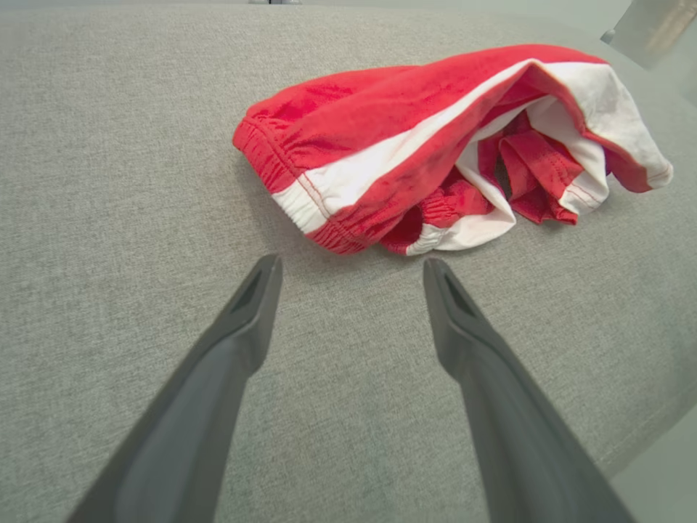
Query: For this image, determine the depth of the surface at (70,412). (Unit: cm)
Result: about 13.4 cm
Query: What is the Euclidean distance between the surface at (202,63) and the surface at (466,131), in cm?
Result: about 20.8 cm
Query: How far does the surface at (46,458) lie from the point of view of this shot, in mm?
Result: about 126 mm
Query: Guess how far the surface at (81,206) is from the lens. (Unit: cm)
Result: about 17.4 cm
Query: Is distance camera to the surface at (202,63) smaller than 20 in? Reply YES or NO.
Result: YES
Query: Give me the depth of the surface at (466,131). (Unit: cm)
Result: about 16.4 cm
